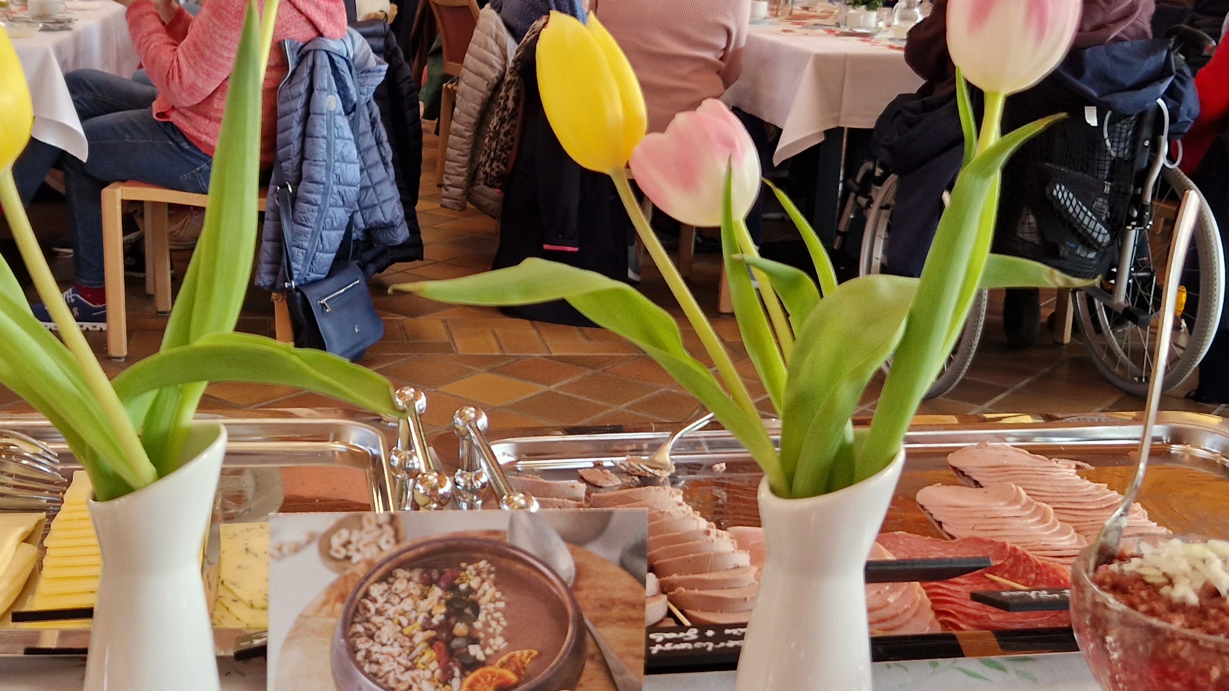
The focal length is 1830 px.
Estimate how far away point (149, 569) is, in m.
0.68
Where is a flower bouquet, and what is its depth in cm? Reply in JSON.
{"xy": [53, 363], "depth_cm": 63.7}
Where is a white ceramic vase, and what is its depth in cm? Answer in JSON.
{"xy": [150, 642], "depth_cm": 68.5}
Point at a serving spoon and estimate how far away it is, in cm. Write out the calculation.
Location: (1153, 372)
Opposite edges: (1107, 561), (1194, 192)
Size in the image = √((1194 - 1107)² + (561 - 192)²) = 379 px
True size ≈ 14.8 cm
Distance = focal length · true size / size in the image = 1830 · 14.8 / 379 = 71.5 cm
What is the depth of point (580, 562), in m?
0.77
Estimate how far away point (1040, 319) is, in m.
3.25
